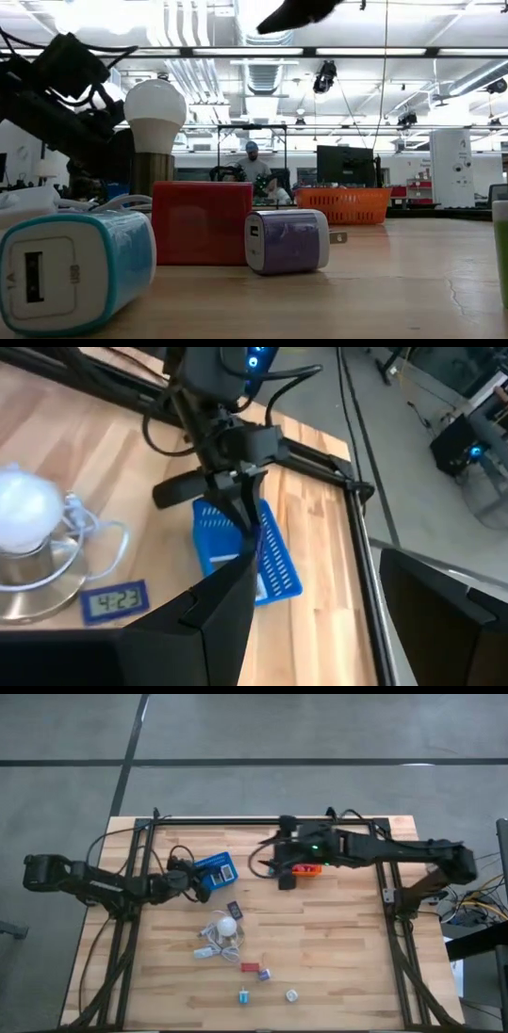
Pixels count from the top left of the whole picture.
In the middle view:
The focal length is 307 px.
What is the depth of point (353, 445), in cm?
259.9
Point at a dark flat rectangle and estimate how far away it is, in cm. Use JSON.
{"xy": [115, 600], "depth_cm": 32.7}
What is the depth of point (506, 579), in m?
2.550
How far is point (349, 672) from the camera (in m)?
0.426
